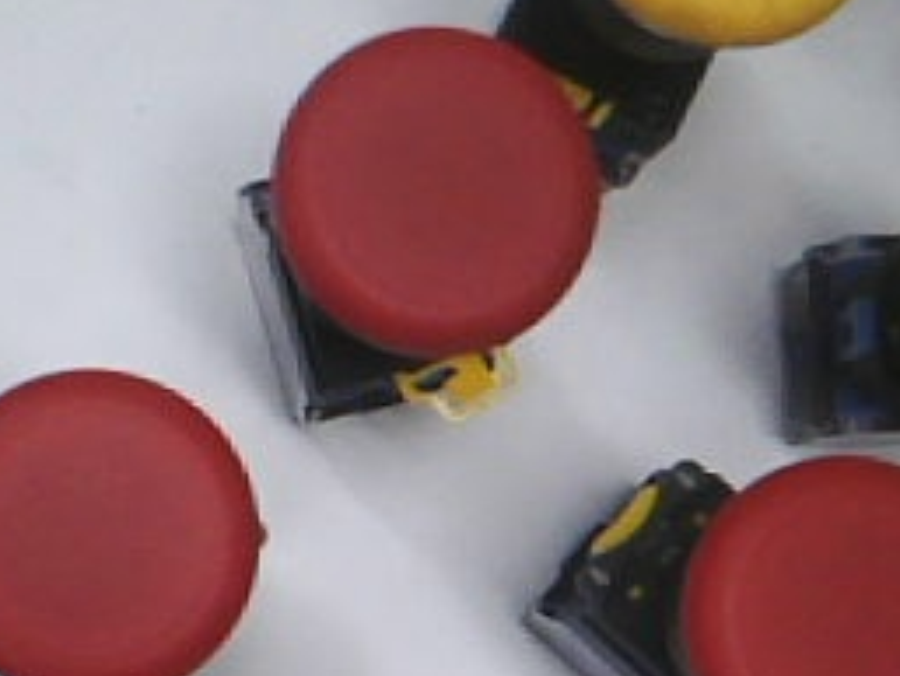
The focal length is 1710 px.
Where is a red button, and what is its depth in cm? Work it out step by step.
Pixel: (432, 166)
Edge pixels: (319, 76), (549, 306)
Span in pixels = sqrt((549 - 319)^2 + (306 - 76)^2) = 325 px
Actual span: about 3.8 cm
Depth = focal length * actual span / span in pixels = 1710 * 3.8 / 325 = 20.0 cm
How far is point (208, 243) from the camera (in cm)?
27.4
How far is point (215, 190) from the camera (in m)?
0.27
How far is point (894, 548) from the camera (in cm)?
20.1
